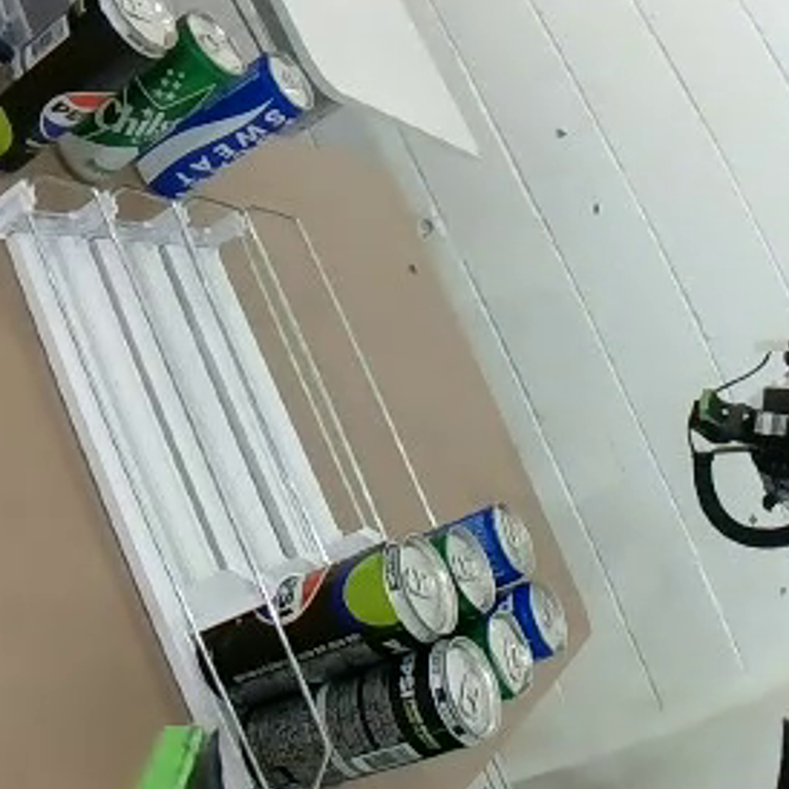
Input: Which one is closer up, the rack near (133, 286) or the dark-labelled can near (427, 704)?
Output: The dark-labelled can is closer to the camera.
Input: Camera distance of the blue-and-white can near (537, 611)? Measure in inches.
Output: Its depth is about 25.2 in.
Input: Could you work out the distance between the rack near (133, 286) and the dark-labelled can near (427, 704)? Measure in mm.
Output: Approximately 329 mm.
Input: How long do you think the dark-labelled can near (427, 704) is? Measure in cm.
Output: 13.1 cm, roughly.
